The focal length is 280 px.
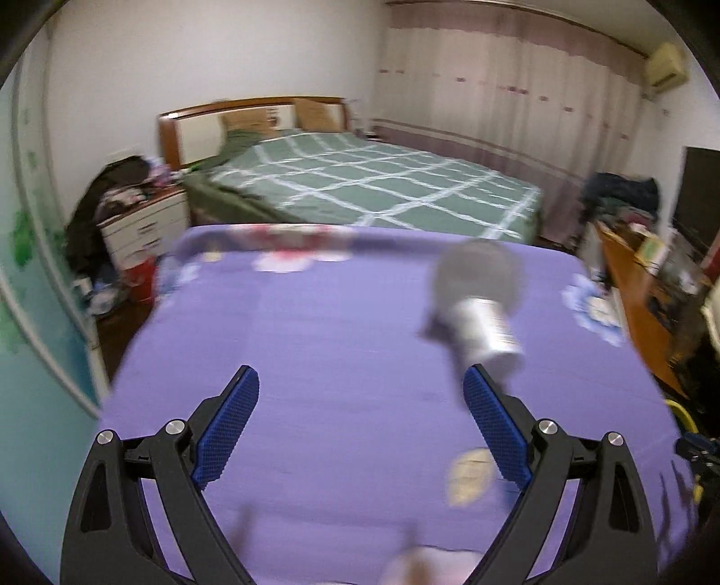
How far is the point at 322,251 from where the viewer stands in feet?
1.14

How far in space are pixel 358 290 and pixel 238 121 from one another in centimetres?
207.6

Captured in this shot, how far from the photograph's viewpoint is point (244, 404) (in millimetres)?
94

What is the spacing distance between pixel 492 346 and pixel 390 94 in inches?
137.02

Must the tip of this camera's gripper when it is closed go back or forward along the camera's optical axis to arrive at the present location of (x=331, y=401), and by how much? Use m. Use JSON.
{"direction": "forward", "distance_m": 0.062}

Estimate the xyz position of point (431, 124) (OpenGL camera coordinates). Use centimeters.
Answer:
(83.3, 192.6, -258.2)

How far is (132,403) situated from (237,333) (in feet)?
0.40

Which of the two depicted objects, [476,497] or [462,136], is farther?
[462,136]

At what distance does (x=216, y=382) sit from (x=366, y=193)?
103.5 centimetres

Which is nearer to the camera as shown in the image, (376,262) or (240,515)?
(240,515)

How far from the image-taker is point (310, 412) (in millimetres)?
184

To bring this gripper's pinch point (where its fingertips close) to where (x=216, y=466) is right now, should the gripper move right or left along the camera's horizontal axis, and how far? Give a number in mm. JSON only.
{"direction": "left", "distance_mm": 43}

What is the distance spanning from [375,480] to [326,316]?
0.515 feet

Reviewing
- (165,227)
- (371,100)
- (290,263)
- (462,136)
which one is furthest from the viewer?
(371,100)

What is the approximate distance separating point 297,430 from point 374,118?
3611 millimetres

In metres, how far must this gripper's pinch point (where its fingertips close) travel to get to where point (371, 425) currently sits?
0.07

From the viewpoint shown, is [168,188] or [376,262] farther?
[168,188]

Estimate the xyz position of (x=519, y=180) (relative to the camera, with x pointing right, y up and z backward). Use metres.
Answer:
(1.266, 0.903, -1.747)

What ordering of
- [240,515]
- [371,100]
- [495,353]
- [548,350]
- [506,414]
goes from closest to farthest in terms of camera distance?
[506,414] < [240,515] < [495,353] < [548,350] < [371,100]

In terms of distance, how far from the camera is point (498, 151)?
2303mm

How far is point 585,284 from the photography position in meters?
0.32

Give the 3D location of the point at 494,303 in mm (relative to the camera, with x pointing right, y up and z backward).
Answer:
(121, -6, -222)

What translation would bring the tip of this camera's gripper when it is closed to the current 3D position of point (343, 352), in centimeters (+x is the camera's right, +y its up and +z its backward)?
(-1.1, -1.2, -10.0)

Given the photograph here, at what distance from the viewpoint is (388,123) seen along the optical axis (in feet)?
9.39

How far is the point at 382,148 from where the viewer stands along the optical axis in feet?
6.94

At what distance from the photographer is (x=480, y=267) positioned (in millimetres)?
229

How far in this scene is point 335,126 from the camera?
7.460ft
